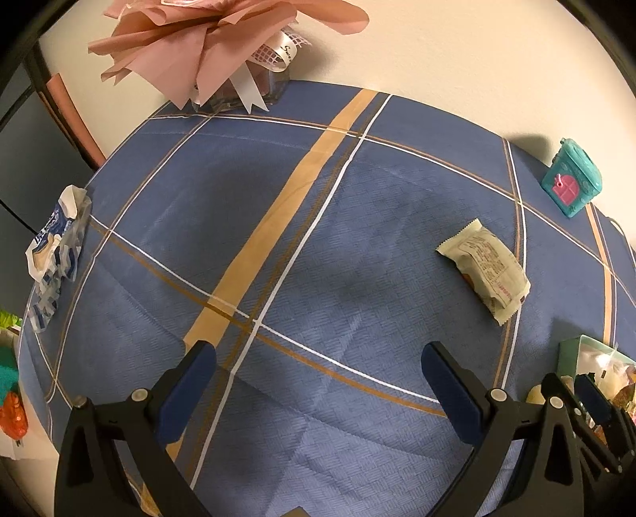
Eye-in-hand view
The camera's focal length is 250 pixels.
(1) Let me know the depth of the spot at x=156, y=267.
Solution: About 192 mm from the camera.
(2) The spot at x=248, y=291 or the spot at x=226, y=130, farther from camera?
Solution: The more distant is the spot at x=226, y=130.
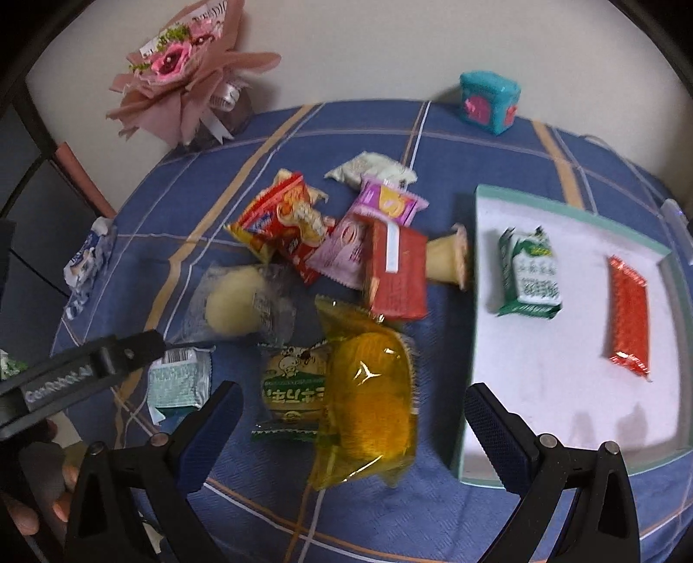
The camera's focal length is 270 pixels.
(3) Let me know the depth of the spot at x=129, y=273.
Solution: About 290 mm from the camera.
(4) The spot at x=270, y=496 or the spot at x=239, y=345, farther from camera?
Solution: The more distant is the spot at x=239, y=345.
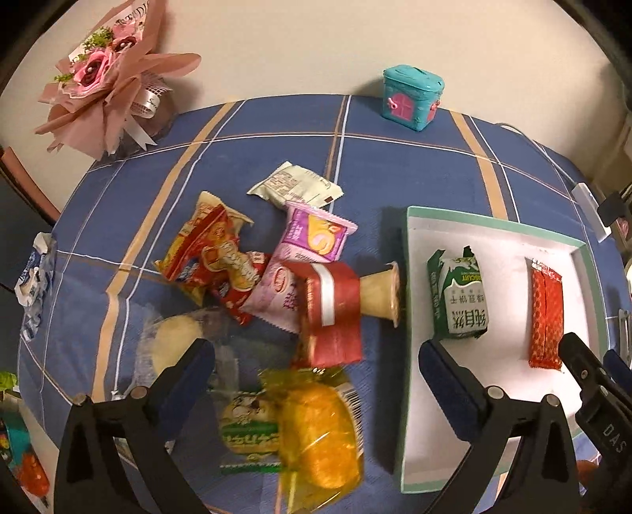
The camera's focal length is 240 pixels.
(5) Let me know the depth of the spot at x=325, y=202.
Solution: About 234 mm from the camera.
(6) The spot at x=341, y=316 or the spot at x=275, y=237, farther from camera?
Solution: The more distant is the spot at x=275, y=237.
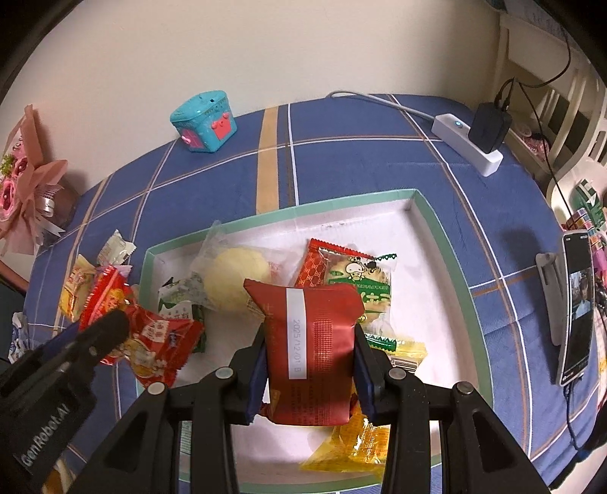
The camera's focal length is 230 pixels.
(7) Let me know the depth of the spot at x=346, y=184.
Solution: About 246 mm from the camera.
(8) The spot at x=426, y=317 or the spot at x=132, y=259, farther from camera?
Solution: The more distant is the spot at x=132, y=259.
